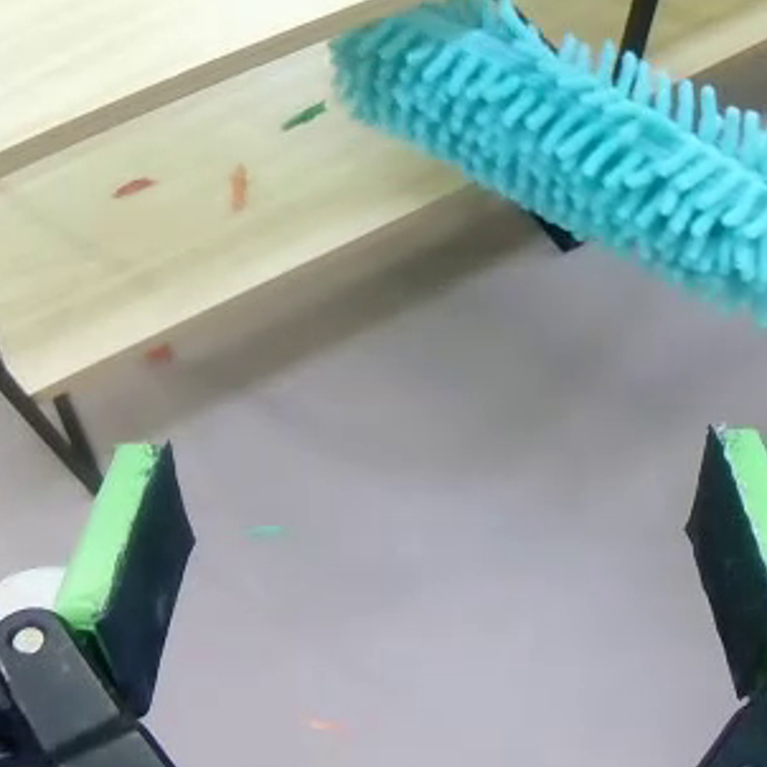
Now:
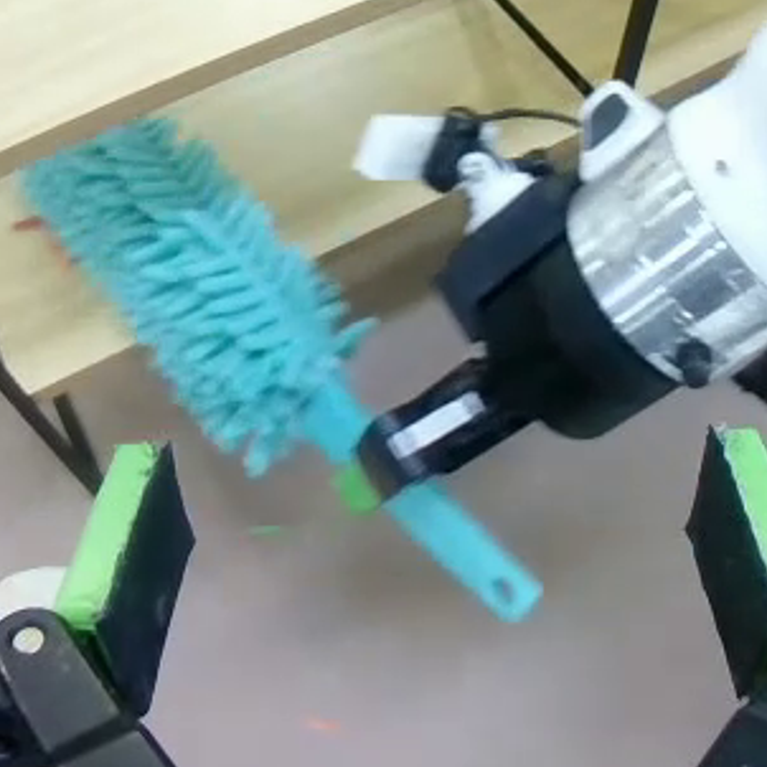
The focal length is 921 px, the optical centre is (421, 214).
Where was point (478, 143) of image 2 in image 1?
moved
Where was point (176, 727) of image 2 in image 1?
[176, 725]
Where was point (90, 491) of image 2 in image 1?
[90, 491]
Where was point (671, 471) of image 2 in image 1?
[671, 470]
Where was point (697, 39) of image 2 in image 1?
[694, 39]
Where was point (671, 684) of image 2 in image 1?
[671, 683]
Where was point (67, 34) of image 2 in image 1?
[68, 33]
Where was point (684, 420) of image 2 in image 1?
[684, 419]
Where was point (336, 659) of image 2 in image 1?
[337, 657]
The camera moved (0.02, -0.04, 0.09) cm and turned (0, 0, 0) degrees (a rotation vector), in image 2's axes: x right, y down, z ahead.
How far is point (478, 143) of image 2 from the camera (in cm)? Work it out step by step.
Same point in image 1: it moved, so can't triangulate
Estimated depth ≈ 36.6 cm
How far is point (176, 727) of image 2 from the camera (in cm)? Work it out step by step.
Same point in image 1: (176, 725)
Lens distortion: too large to triangulate
Estimated depth ≈ 51.7 cm
